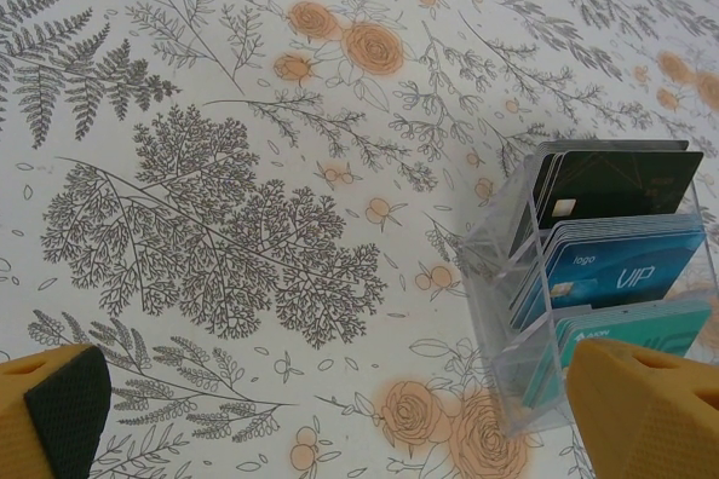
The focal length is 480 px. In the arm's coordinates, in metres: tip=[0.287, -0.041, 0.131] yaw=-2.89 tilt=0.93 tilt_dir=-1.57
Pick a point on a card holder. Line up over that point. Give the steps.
Card holder: at (513, 352)
Spot straight below the gripper: (248, 393)
Offset right in the picture ≈ 0.115 m
Offset up in the picture ≈ 0.015 m
Picture right, in the arm's axes = (cos(yaw), sin(yaw)) = (cos(-2.89), sin(-2.89)) = (-0.969, -0.249)
Picture up, in the arm's axes = (-sin(yaw), cos(yaw)) = (0.249, -0.969)
Move = offset right * picture right + offset up * picture up = 0.115 * (-0.969, -0.249) + 0.015 * (0.249, -0.969) = (-0.108, -0.043) m
Goal = tip + move = (0.287, -0.041) + (-0.108, -0.043) = (0.179, -0.084) m
Distance to move = sqrt((-0.108)^2 + (-0.043)^2) = 0.116 m
Lined up already (within 0.02 m)? 0.116 >= 0.02, so no
